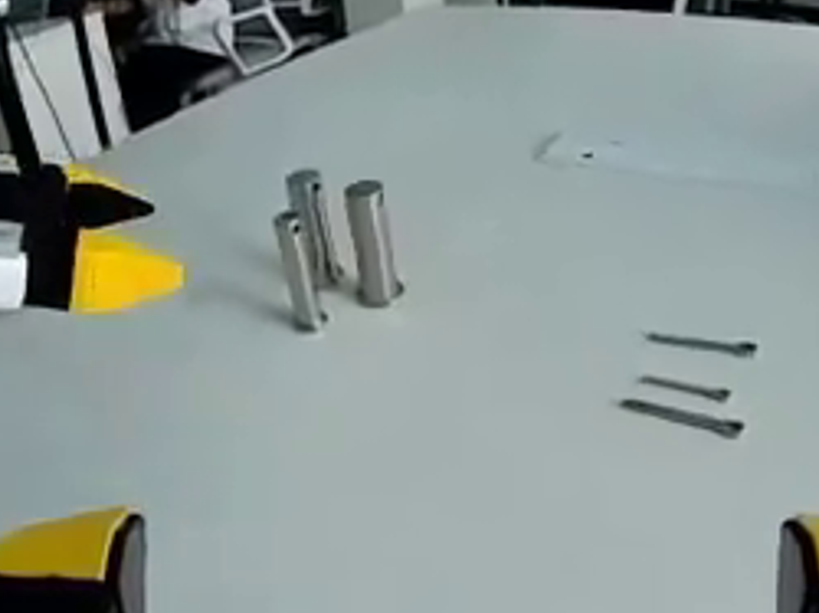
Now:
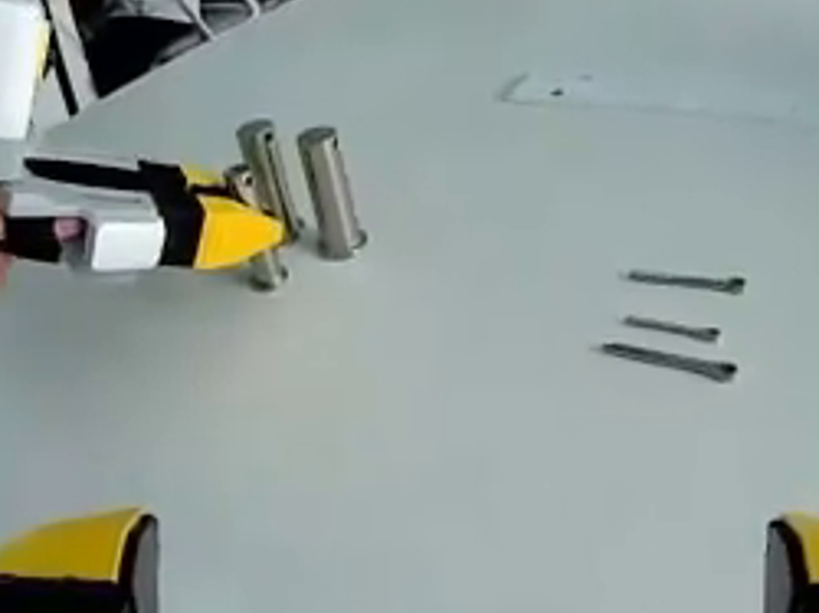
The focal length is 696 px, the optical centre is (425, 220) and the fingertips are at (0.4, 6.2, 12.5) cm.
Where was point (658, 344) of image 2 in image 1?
[672, 401]
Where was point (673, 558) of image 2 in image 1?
[678, 597]
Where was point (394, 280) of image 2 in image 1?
[430, 329]
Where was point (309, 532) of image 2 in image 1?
[334, 559]
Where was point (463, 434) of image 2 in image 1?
[488, 477]
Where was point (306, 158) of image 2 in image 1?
[351, 210]
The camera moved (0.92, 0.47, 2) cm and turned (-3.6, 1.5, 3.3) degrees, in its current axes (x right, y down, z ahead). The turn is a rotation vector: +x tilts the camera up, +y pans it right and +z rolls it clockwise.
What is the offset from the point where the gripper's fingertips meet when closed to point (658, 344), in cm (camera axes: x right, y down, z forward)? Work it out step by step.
Match in image 1: (672, 401)
Lens distortion: too large to triangulate
Estimated depth ≈ 26.1 cm
Right of the camera ≈ 9.2 cm
Down from the camera ≈ 4.9 cm
From the fingertips = (right, down, depth) − fingertips = (9.2, 4.9, 26.1) − (0.4, 6.2, 12.5) = (8.8, -1.3, 13.6) cm
Would the fingertips close on that exact spot? no
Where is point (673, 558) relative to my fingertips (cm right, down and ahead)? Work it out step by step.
Match in image 1: (678, 597)
Lens distortion: too large to triangulate
Estimated depth ≈ 17.9 cm
Right of the camera ≈ 7.3 cm
Down from the camera ≈ 10.0 cm
From the fingertips = (right, down, depth) − fingertips = (7.3, 10.0, 17.9) − (0.4, 6.2, 12.5) = (6.9, 3.8, 5.4) cm
Would the fingertips close on that exact spot? no
